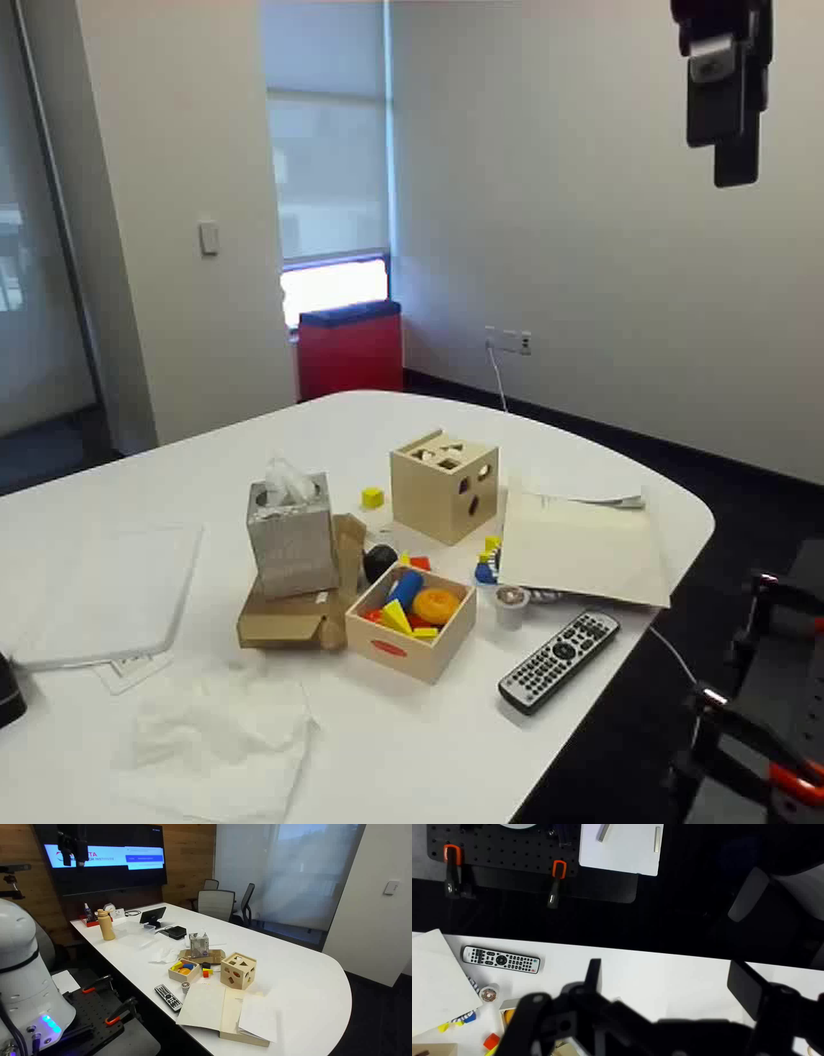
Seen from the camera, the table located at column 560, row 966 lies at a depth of 0.736 m.
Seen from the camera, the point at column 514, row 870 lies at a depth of 0.532 m.
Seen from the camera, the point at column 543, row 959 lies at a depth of 0.720 m.
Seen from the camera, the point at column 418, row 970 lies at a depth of 0.628 m.
